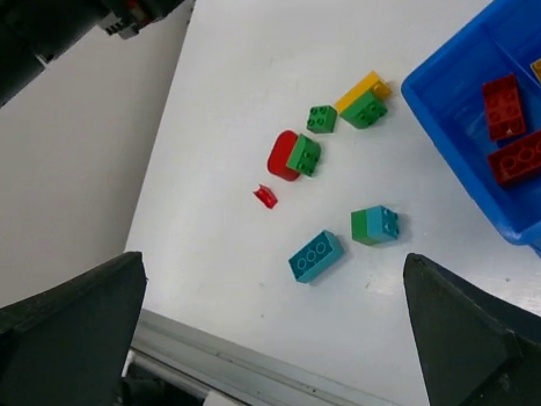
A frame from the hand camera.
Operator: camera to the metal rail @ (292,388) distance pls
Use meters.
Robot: 0.532 m.
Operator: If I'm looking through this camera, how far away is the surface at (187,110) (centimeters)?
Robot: 87.5 cm.
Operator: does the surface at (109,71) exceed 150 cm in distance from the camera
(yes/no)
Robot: No.
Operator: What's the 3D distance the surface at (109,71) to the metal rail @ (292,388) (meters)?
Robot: 0.710 m.
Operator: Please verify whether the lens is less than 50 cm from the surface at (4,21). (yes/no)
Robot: Yes.
